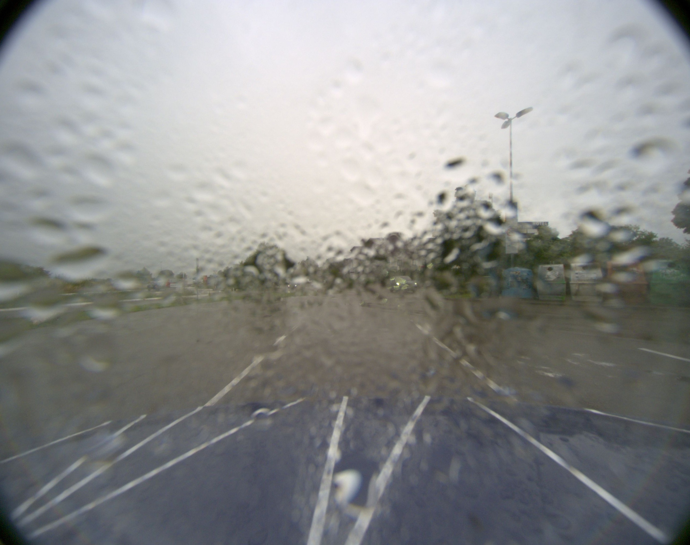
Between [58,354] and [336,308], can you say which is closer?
[58,354]

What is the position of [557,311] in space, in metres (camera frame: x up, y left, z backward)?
(-1.43, -8.34, -9.56)

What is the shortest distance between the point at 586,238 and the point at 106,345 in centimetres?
6024

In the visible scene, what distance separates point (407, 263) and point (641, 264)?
5241 centimetres

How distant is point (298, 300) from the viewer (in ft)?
56.1

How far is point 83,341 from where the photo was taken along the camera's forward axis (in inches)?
258

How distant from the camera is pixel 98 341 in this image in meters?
6.59

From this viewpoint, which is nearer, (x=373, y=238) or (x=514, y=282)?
(x=514, y=282)

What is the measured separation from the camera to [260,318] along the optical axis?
9972mm

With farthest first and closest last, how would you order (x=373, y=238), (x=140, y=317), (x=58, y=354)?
1. (x=373, y=238)
2. (x=140, y=317)
3. (x=58, y=354)

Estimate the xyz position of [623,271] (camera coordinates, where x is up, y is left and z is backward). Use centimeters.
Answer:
(14, -1119, -979)

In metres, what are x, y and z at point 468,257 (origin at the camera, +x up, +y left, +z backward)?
(1.13, -7.91, -15.67)

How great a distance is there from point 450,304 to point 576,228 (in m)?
48.5

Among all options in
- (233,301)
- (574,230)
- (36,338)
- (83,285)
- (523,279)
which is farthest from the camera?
(574,230)

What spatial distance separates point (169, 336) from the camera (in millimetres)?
7070

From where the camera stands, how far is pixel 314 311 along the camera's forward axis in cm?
1124

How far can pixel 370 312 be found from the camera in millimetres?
10835

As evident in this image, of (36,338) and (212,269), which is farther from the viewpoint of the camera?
(212,269)

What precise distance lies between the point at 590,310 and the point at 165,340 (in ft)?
48.2

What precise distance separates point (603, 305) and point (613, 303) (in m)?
0.31

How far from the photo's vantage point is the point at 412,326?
770 cm

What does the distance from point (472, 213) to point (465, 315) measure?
9.70 m

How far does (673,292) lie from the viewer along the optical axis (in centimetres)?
866
